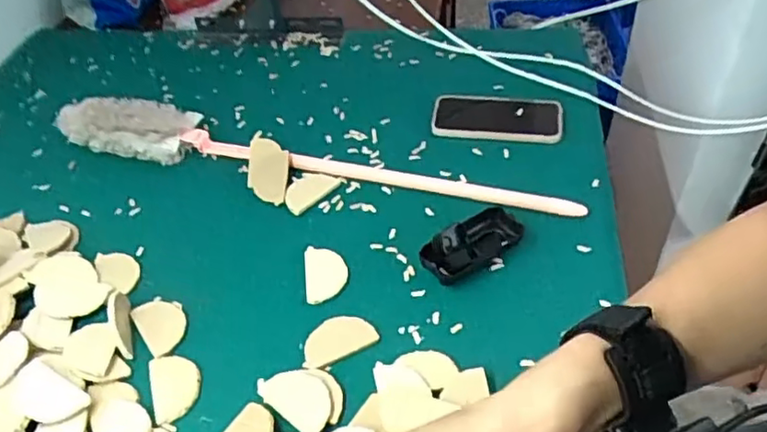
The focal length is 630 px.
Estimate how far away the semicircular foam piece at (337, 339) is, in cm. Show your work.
Edges: (303, 366), (377, 331)
Real span across the view ≈ 7.8 cm
Apparent span = sqrt((377 - 303)^2 + (366 - 331)^2) = 82 px
Depth = focal length * real span / apparent span = 630 * 7.8 / 82 = 59.9 cm
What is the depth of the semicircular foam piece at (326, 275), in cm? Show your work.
Edges: (313, 246), (313, 304)
Real span across the view ≈ 6.1 cm
Apparent span = 304 - 246 = 58 px
Depth = focal length * real span / apparent span = 630 * 6.1 / 58 = 66.3 cm
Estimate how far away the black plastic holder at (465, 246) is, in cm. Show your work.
Edges: (425, 268), (518, 221)
Real span across the view ≈ 10.8 cm
Apparent span = sqrt((518 - 425)^2 + (268 - 221)^2) = 104 px
Depth = focal length * real span / apparent span = 630 * 10.8 / 104 = 65.4 cm
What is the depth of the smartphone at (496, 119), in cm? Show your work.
Edges: (431, 115), (563, 123)
Real span across the view ≈ 17.1 cm
Apparent span = sqrt((563 - 431)^2 + (123 - 115)^2) = 132 px
Depth = focal length * real span / apparent span = 630 * 17.1 / 132 = 81.6 cm
